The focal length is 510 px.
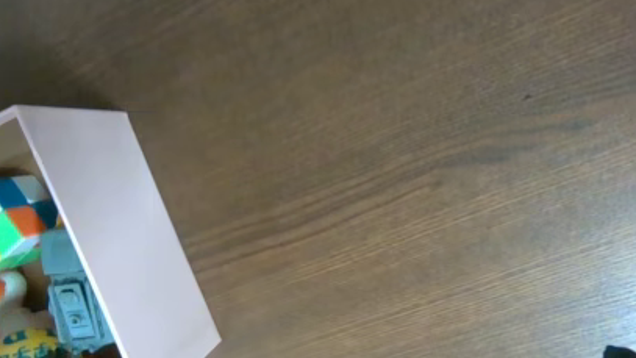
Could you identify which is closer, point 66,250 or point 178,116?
point 66,250

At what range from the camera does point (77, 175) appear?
0.967ft

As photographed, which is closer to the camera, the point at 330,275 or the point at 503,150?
the point at 503,150

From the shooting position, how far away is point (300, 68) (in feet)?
1.143

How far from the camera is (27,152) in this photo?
391mm

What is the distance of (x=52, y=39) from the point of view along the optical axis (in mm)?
387

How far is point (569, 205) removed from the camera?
32.0 centimetres

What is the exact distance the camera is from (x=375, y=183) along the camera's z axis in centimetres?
34.5

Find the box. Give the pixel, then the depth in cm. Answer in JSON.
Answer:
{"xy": [150, 252], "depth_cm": 33.6}

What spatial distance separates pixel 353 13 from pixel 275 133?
0.315 feet

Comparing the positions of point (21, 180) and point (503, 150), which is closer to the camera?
point (503, 150)

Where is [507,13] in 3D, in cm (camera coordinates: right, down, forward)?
(11.9, -10.4, 31.8)

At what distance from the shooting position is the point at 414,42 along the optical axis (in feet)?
1.087

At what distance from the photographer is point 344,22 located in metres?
0.340

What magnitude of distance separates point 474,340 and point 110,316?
0.231 m

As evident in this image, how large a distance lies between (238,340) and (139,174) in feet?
0.463

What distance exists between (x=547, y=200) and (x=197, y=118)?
0.804ft

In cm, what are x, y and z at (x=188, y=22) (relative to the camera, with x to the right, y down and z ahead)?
(-9.1, -11.0, 36.3)
